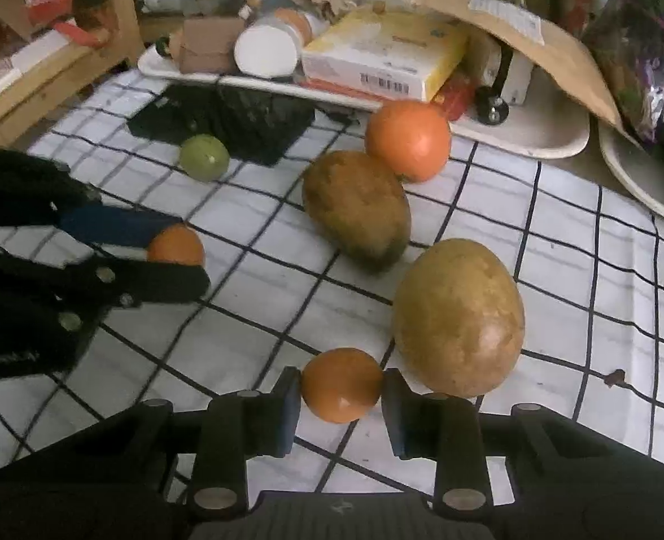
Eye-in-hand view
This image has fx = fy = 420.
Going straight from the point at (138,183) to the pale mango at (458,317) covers 23 centimetres.
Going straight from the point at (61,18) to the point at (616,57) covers 83 centimetres.
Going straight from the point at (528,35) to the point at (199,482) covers 30 centimetres.
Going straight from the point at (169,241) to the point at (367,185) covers 10 centimetres.
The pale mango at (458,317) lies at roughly 15 centimetres from the camera.
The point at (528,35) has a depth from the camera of 23 centimetres.
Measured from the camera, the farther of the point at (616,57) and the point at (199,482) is the point at (616,57).
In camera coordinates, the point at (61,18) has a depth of 55 centimetres.
